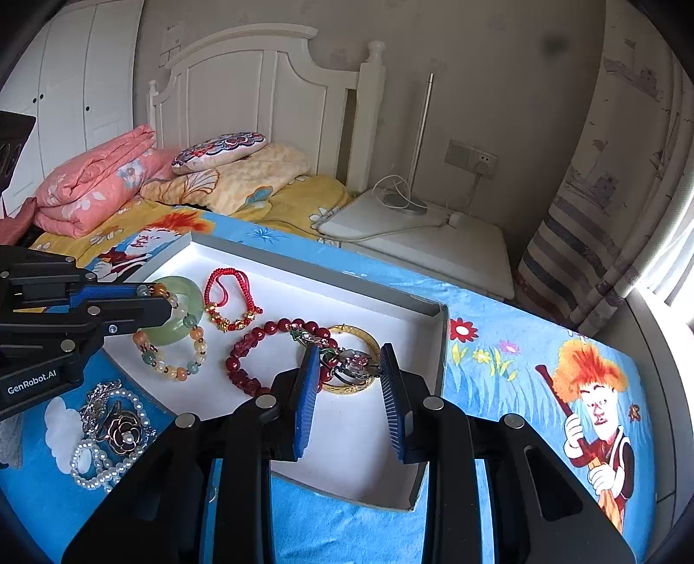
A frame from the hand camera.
<question>Order the point at [505, 200] and the point at [505, 272] by distance to the camera: which is closest?</question>
<answer>the point at [505, 272]</answer>
<question>Can you tell how far the point at [223, 292] is from the camera? Roughly is fine.</question>
<answer>about 24cm</answer>
<question>Nearer to camera: the point at [458, 209], or the point at [512, 478]?</question>
<answer>the point at [512, 478]</answer>
<question>Does the gap between the lens and the point at [414, 139] exceed 50cm? (Y/N)</question>
<answer>Y</answer>
<question>How far do you reckon the point at [414, 139] is from the point at [505, 200]? Roughly is fine.</question>
<answer>about 38cm</answer>
<question>From where this photo was taken, how far away is the point at [526, 210]? Roughly is fine.</question>
<answer>about 77cm</answer>
<question>Distance between the point at [223, 292] and the point at [458, 209] please
Roughly is fine.</question>
<answer>about 86cm</answer>
